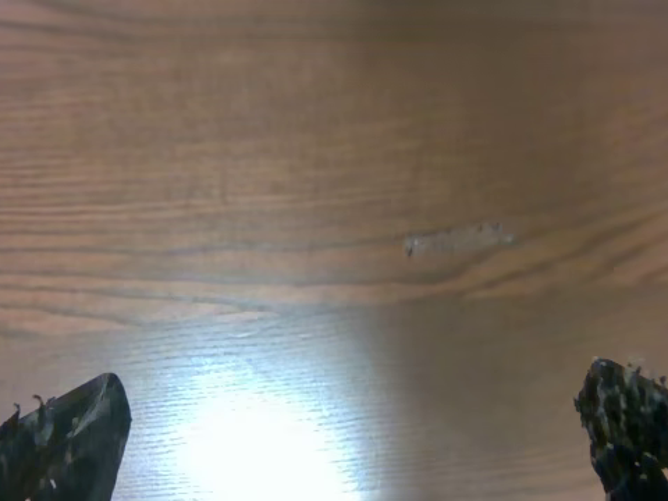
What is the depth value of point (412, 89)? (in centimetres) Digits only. 32.1
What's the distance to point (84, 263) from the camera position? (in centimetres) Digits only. 32.3
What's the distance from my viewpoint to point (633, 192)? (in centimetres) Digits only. 33.7
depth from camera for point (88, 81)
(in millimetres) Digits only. 309
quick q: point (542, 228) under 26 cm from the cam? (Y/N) N
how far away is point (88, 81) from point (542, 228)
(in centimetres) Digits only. 34.1
